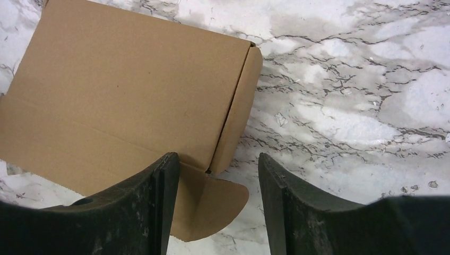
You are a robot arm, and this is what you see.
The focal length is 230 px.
**How distant is the cardboard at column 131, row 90 from the gripper fingertips? [m] Use a full sentence.**
Right now, the cardboard is 0.079 m from the gripper tips.

